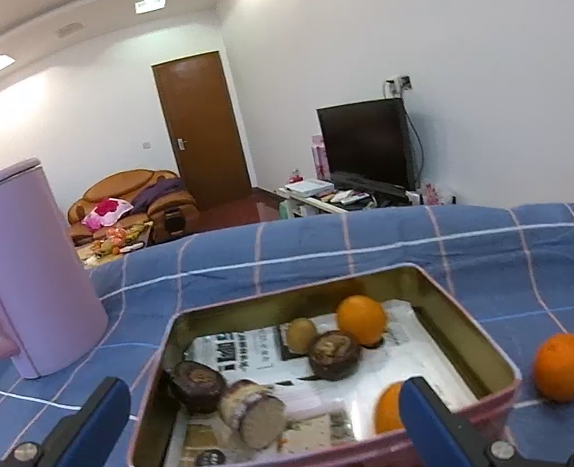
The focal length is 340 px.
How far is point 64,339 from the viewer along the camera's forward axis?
0.279 m

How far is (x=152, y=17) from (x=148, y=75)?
2.781ft

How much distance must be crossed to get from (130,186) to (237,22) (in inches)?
87.78

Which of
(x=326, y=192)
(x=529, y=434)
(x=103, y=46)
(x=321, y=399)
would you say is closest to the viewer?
(x=529, y=434)

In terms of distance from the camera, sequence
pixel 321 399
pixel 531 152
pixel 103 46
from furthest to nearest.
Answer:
pixel 103 46
pixel 531 152
pixel 321 399

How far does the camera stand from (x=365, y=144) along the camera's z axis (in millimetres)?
1714

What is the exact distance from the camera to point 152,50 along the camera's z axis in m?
3.610

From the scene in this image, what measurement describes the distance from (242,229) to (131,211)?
318.9cm

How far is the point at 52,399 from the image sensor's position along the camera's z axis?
0.222 m

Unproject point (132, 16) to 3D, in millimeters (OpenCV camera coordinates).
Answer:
(-1791, -2782, 3185)

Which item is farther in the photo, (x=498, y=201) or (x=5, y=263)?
(x=498, y=201)

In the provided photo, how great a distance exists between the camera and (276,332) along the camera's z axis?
0.263 metres

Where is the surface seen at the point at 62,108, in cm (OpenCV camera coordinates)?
(-270.3, -168.0, 329.0)

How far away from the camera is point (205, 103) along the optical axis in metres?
4.024

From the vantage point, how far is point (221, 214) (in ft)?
13.118

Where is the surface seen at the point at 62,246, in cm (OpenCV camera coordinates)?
(-23.7, 0.5, 30.0)

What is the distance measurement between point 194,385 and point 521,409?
21.5 centimetres

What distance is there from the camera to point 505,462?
0.052 m

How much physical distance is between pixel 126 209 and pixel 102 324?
3.141m

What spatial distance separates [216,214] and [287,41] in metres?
2.286

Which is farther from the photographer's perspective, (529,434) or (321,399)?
(321,399)

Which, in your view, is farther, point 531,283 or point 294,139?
point 294,139

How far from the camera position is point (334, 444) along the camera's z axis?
161 mm
